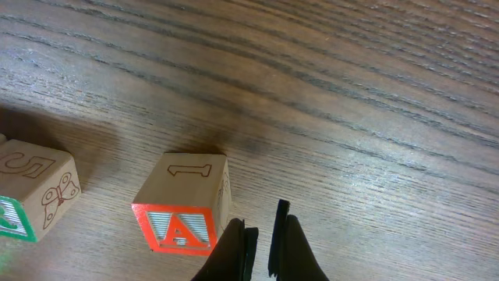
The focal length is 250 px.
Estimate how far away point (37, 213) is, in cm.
10.7
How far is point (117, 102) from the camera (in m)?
0.102
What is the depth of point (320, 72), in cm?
8.7
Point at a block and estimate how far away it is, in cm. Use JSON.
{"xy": [181, 204], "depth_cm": 9.1}
